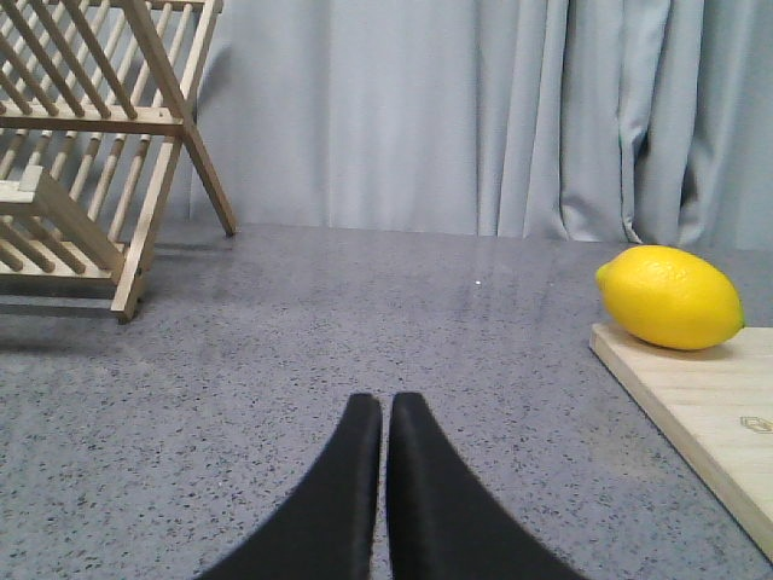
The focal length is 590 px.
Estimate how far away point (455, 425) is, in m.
0.332
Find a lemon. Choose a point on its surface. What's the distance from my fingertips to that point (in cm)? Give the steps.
Where the fingertips would meet: pixel (385, 435), depth: about 11.6 cm
Lemon: pixel (661, 293), depth: about 37.3 cm
Ahead = object depth - fingertip depth = 37.3 - 11.6 = 25.7 cm
Right of the fingertips: about 17.1 cm
Down from the fingertips: about -1.6 cm
Total distance = sqrt(ahead^2 + right^2 + down^2) = sqrt(25.7^2 + 17.1^2 + (-1.6)^2) = 30.9 cm
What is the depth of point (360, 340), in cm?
43.8
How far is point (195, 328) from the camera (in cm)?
44.7
